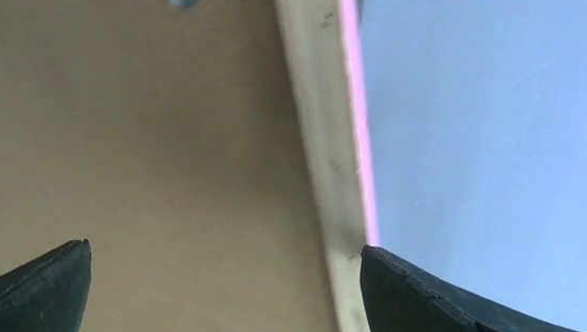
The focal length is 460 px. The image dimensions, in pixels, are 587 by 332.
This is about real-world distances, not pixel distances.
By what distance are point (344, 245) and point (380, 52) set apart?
70.1cm

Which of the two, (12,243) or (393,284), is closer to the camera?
(393,284)

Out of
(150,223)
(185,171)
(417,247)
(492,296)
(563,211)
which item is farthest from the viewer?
(417,247)

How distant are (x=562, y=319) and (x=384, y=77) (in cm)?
45.8

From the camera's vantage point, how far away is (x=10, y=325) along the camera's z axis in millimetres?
86

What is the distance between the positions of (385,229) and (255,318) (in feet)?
2.14

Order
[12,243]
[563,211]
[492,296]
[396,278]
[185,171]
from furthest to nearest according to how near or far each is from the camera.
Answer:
[492,296] > [563,211] > [12,243] > [185,171] > [396,278]

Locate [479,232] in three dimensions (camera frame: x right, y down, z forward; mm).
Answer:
(290, 106, 760)

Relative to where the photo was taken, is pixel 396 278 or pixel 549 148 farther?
pixel 549 148

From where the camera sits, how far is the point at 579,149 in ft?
2.23

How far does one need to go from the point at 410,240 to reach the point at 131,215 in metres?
0.69

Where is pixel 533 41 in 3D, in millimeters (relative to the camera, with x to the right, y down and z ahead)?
(330, -171, 694)

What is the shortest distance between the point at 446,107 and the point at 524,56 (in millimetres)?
122

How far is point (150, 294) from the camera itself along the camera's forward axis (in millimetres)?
235

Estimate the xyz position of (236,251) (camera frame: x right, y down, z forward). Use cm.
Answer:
(-2.5, 3.7, 19.8)

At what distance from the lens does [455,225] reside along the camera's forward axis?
2.556 ft

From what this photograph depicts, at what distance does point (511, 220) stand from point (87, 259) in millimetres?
716

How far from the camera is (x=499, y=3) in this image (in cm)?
71.1

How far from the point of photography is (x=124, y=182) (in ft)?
0.64

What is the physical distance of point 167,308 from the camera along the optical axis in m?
0.24

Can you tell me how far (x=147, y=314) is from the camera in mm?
247

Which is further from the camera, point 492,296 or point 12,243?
point 492,296

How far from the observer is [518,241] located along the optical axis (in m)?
0.73
